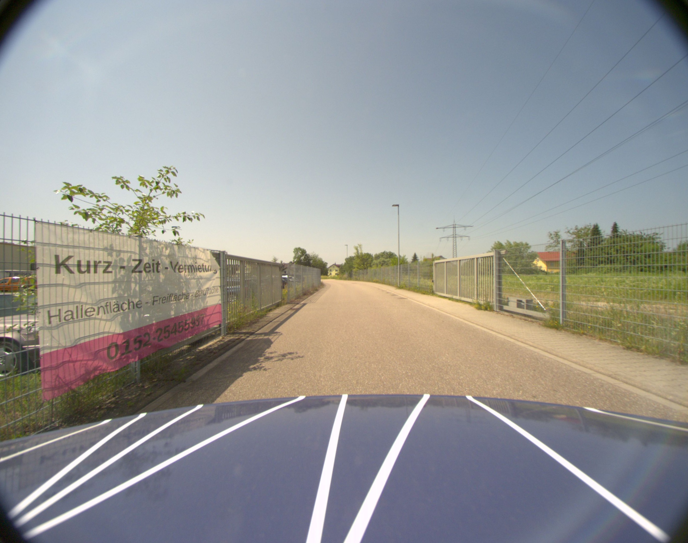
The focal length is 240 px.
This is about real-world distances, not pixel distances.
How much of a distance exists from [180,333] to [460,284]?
10.9 m

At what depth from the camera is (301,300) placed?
14.8 m

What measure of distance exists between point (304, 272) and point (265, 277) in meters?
7.50

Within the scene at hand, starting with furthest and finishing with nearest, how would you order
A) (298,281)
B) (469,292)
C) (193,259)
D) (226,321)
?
(298,281)
(469,292)
(226,321)
(193,259)

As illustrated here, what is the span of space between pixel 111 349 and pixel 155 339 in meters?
0.77

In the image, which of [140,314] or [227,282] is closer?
[140,314]

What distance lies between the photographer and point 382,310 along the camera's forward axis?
10260 mm

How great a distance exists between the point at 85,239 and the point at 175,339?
216cm

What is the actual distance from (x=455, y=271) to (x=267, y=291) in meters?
8.76

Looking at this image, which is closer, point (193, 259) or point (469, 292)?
point (193, 259)

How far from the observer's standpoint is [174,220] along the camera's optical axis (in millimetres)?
4071

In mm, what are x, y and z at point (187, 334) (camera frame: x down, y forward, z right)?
(1114, 4483, -2934)

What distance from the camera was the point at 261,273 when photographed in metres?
9.45

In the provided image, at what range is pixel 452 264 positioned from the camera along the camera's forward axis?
12.1 meters

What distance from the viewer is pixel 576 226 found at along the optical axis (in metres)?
68.7

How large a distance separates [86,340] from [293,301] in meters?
10.4

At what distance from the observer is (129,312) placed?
10.7ft

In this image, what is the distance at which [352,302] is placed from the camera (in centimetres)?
1344

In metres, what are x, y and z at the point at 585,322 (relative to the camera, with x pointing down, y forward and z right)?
(1.15, 5.72, 5.69)

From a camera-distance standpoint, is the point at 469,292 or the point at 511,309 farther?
the point at 469,292

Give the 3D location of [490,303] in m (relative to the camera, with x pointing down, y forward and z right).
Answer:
(1.06, 8.70, 5.24)

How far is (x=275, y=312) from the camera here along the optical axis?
1039cm

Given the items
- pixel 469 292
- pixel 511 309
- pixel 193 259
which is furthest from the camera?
pixel 469 292
